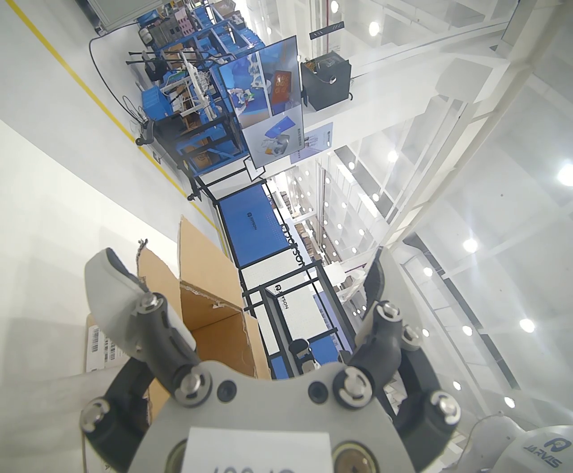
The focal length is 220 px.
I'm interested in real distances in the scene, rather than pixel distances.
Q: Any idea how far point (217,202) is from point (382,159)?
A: 595 centimeters.
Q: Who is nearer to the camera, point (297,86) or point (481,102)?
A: Point (297,86).
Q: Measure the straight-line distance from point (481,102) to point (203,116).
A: 553 centimeters.
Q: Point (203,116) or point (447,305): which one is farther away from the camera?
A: Point (447,305).
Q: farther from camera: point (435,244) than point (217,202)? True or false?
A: True.
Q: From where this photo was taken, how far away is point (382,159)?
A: 713 centimeters.
